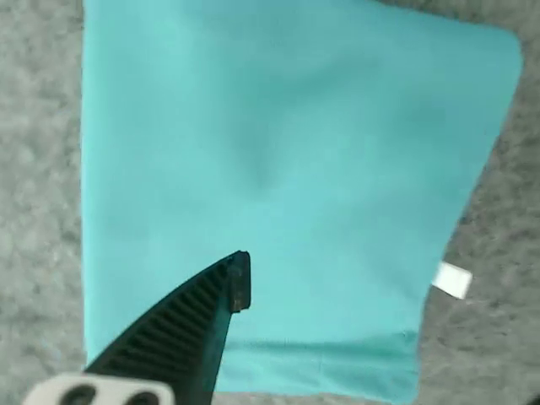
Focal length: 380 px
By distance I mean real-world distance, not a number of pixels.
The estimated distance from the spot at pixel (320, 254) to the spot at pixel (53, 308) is 141 mm.
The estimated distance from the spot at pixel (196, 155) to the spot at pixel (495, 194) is 129 mm.
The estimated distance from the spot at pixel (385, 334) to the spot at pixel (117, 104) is 166 mm.
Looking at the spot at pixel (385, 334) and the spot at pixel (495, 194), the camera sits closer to the spot at pixel (495, 194).
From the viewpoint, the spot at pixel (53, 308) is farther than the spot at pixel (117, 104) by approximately 42 mm.
